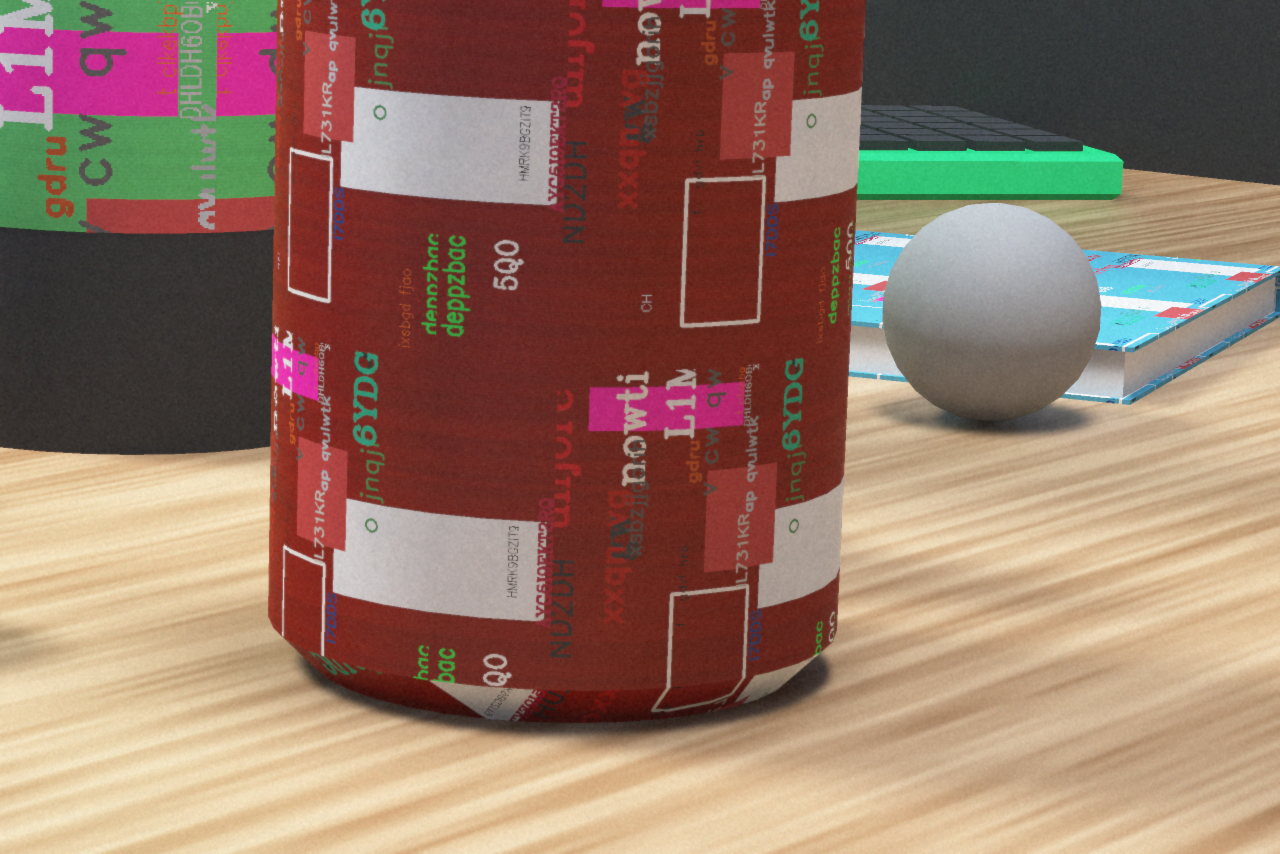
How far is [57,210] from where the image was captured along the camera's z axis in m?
0.619

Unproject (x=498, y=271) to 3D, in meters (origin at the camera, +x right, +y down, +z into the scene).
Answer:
(-0.018, -0.020, 0.444)

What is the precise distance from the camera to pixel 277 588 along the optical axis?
0.478 metres

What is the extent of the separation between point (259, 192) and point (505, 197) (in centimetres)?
19.3

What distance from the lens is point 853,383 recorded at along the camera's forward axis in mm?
728

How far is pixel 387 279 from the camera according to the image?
17.71 inches

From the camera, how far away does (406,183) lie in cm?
44.6

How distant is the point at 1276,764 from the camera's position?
17.81 inches

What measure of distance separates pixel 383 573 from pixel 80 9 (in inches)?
7.54

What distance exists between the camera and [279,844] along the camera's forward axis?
40.5cm

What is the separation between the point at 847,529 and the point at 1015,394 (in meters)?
0.099

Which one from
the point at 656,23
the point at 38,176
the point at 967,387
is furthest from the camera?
the point at 967,387

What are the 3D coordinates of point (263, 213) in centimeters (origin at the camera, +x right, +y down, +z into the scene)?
(-6.8, -3.8, 62.9)

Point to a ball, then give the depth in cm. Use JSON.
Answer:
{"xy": [991, 312], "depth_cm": 66.6}

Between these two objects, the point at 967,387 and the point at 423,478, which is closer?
the point at 423,478

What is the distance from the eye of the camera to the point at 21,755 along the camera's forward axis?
43.7 centimetres

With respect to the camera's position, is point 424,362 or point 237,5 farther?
point 237,5

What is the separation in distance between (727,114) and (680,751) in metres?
0.082
